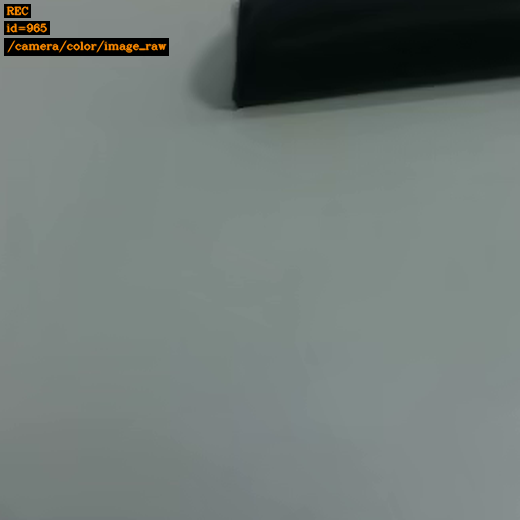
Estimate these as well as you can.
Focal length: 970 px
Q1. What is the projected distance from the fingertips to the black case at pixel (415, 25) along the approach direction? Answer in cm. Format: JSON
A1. {"result_cm": 33.8}

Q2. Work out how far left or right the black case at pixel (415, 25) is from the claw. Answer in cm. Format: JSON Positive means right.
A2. {"right_cm": 5.9}

